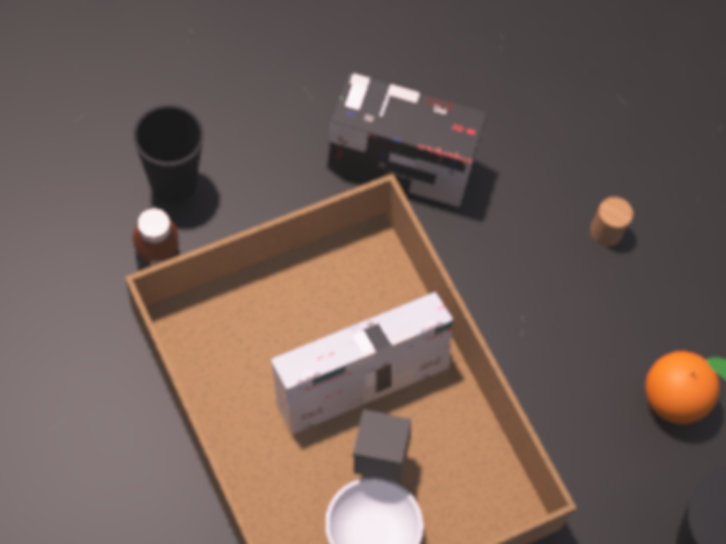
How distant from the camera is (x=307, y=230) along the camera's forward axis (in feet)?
4.894

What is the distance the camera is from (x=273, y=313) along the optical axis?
4.846 ft

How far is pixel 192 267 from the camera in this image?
144.1 cm

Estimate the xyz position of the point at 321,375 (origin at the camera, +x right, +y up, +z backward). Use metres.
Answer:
(-0.040, -0.100, -1.351)

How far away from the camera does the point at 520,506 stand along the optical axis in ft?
4.601

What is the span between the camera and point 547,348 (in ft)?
4.876

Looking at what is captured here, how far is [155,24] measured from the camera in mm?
1633

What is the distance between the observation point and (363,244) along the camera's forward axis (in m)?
1.522

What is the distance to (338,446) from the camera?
1416 mm

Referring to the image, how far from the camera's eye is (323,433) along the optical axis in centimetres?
142.2
